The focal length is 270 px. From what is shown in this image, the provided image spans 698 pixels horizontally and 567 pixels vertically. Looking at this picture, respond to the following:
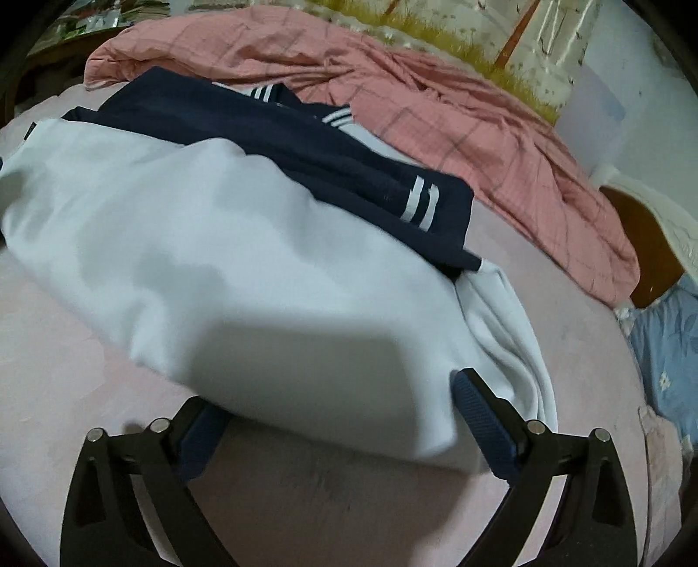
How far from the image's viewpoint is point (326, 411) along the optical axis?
9.8 cm

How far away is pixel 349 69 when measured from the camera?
16.06 inches

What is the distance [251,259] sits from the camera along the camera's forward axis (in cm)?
11.9

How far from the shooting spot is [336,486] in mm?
90

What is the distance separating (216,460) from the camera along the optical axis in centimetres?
8.0

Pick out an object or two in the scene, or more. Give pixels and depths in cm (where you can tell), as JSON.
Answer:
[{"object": "wooden headboard", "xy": [646, 244]}, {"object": "white garment", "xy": [218, 262], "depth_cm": 11.3}, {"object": "blue floral pillow", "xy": [668, 349]}]

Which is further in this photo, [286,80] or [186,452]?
[286,80]

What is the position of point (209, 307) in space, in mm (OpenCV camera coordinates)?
(-56, 5, 100)

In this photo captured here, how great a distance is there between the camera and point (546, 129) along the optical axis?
1.547ft

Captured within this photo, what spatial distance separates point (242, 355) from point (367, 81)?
1.776 feet

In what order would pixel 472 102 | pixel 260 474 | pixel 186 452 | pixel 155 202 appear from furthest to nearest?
1. pixel 472 102
2. pixel 155 202
3. pixel 260 474
4. pixel 186 452

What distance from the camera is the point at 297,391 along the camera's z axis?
97 mm

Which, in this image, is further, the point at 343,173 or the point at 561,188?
the point at 561,188

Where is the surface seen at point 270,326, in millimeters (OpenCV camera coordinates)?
(-32, 13, 107)

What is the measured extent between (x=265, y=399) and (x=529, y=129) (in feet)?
2.53

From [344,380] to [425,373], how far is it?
40 mm

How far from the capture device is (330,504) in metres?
0.08

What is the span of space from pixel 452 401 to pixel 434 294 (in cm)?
6.6
